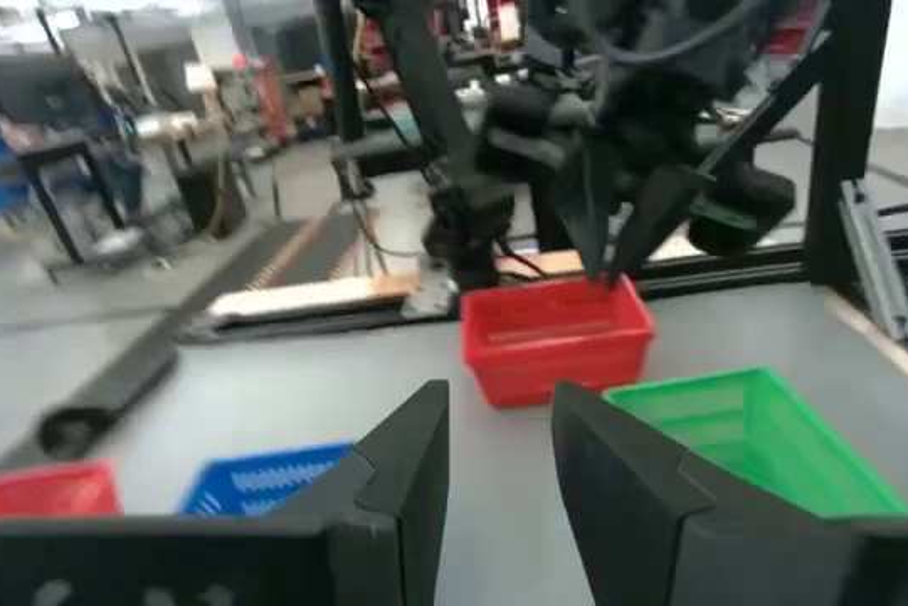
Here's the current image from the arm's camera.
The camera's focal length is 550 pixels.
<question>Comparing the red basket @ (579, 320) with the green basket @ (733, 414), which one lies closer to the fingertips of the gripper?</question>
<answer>The green basket.</answer>
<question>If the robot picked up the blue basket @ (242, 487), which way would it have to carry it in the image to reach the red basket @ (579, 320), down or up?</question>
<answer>Up.</answer>
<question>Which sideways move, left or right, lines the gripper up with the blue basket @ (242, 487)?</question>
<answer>Left.</answer>
